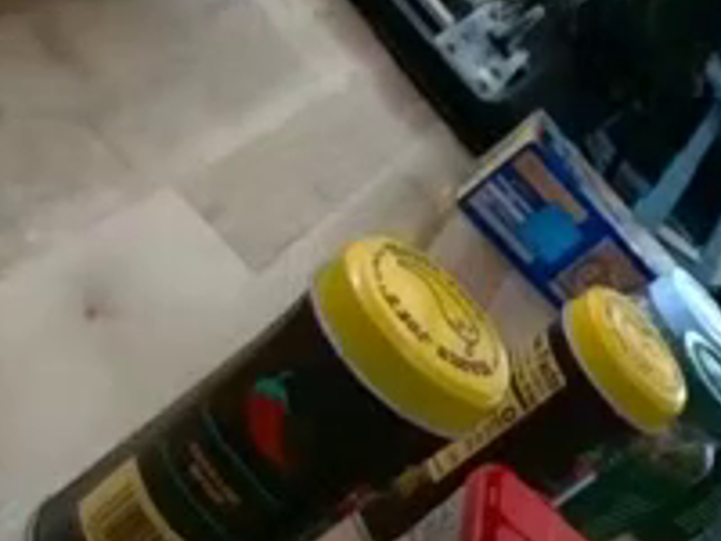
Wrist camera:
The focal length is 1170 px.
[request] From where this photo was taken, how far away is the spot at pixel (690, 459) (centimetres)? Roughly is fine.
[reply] 42
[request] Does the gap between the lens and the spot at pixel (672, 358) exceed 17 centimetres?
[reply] yes
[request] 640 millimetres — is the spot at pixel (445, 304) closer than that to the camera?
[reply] yes
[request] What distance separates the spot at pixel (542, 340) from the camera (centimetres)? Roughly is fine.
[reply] 37
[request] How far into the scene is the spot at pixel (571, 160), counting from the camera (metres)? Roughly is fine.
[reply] 0.66
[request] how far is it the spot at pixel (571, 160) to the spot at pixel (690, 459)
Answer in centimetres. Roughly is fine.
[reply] 28
